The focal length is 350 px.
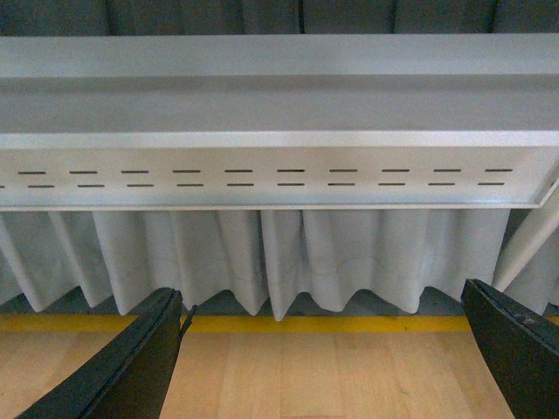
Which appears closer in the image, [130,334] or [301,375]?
[130,334]

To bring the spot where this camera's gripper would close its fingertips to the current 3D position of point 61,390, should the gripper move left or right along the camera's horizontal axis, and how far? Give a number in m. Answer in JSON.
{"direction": "left", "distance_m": 0.049}

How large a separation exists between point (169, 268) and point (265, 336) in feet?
0.887

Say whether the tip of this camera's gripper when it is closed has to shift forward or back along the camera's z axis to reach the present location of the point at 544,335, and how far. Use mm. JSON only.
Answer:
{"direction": "back", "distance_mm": 27}

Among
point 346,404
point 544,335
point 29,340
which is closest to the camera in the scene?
point 544,335

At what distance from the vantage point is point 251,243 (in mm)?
735

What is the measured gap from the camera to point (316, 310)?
893 millimetres

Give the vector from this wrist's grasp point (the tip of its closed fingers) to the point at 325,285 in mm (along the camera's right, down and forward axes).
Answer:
(90, 132, 654)

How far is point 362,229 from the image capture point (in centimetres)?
74.9

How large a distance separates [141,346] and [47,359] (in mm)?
929

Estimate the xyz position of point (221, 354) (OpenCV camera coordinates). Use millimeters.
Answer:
(-130, 312, 766)

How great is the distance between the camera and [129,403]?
72mm

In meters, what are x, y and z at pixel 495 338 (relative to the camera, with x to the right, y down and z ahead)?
(0.053, 0.031, 0.085)

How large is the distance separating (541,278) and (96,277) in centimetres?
98.8

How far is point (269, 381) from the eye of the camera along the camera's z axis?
0.711 meters

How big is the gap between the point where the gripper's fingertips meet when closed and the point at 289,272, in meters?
0.669

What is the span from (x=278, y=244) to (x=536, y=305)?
53.0 centimetres

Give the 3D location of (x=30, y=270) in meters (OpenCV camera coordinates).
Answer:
(-0.553, 0.125, 0.762)

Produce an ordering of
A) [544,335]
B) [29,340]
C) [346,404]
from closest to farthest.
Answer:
[544,335] → [346,404] → [29,340]

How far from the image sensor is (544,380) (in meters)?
0.072

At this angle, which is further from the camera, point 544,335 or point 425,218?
point 425,218

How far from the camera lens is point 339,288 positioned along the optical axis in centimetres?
75.0

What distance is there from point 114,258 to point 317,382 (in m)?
0.493

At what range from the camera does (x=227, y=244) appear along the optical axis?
749mm

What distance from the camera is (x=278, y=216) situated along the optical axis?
2.215ft

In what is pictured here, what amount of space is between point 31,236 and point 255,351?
0.550 metres

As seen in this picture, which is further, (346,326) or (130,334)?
(346,326)
